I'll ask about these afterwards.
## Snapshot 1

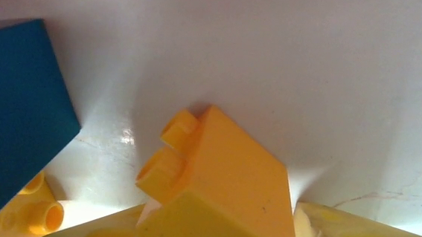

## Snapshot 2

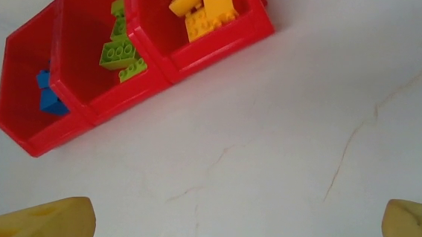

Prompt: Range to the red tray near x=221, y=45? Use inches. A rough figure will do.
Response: 11 inches

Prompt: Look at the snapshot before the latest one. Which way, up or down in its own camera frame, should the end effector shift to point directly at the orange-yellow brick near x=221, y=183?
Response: Up

